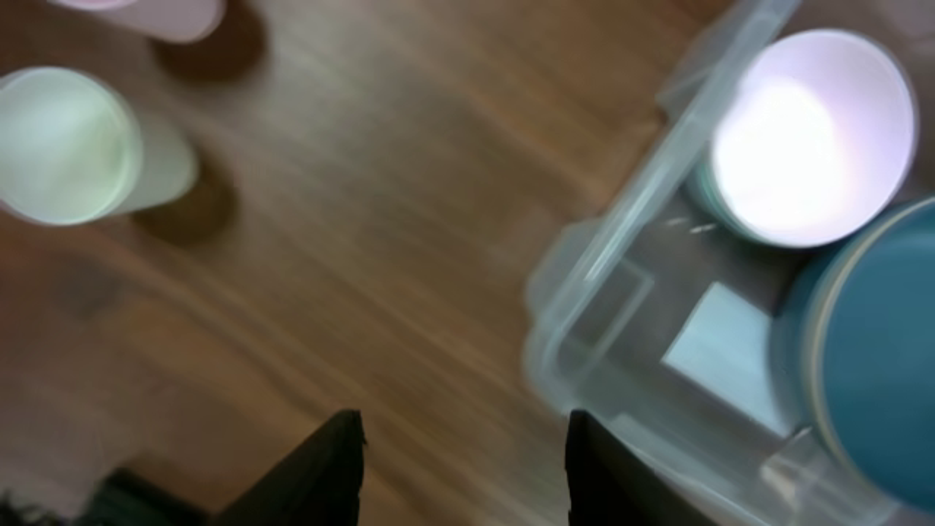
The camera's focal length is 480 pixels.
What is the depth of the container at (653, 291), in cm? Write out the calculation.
Real size ~ 20.4 cm
Opposite edges: (532, 318), (801, 264)
Size in pixels = sqrt((801 - 532)**2 + (318 - 264)**2) = 274 px
Distance = focal length * real size / size in pixels = 480 * 20.4 / 274 = 35.7 cm
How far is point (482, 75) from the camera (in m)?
0.321
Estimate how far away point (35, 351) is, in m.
0.331
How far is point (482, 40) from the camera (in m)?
0.318
